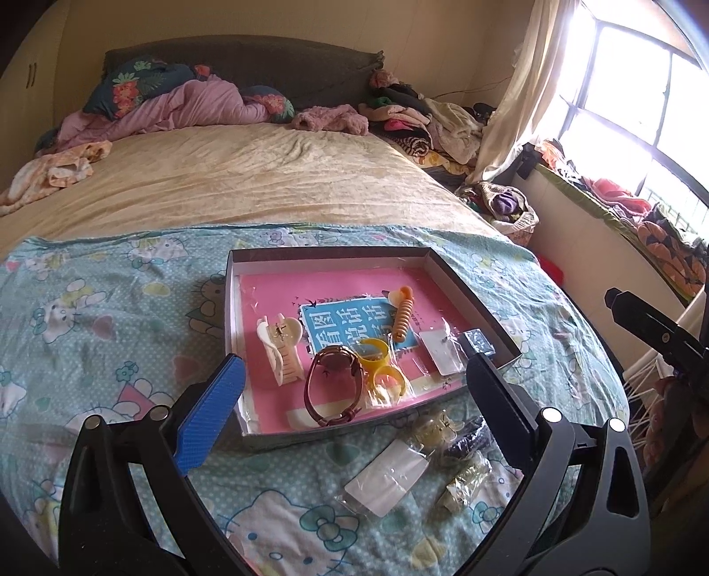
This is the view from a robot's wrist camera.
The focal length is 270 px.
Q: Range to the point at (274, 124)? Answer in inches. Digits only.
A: 47.6
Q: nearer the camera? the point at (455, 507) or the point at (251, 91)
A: point at (455, 507)
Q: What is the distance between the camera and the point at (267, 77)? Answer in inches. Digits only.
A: 54.0
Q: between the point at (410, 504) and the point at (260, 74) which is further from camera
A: point at (260, 74)
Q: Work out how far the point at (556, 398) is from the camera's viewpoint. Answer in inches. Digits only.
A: 10.5
